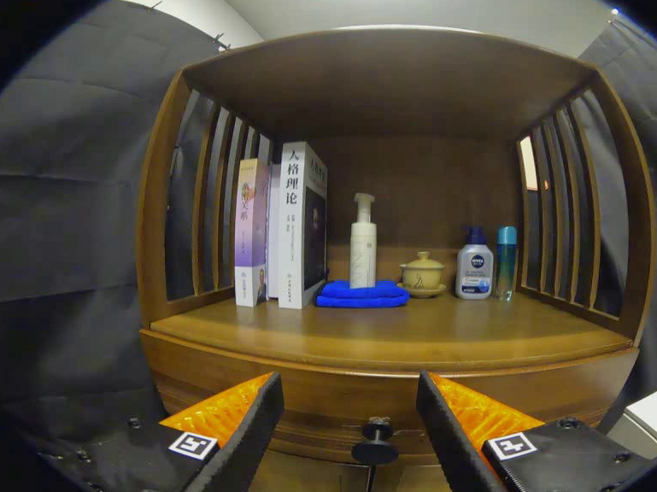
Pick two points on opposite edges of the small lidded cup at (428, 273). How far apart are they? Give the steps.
Physical span ≈ 7.0 cm
Endpoints: (402, 275), (444, 273)
Span in the image = √((444 − 402)² + (275 − 273)²) = 42 px
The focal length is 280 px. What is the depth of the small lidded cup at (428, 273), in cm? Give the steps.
Distance from the camera = focal length × physical span ÷ span in the image = 280 × 7.0 ÷ 42 = 46.7 cm
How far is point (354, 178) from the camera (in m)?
0.54
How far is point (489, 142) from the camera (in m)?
0.49
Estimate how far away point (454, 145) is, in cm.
50.6
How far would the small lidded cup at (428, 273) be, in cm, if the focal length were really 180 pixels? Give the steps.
Distance from the camera = focal length × physical span ÷ span in the image = 180 × 7.0 ÷ 42 = 30.0 cm
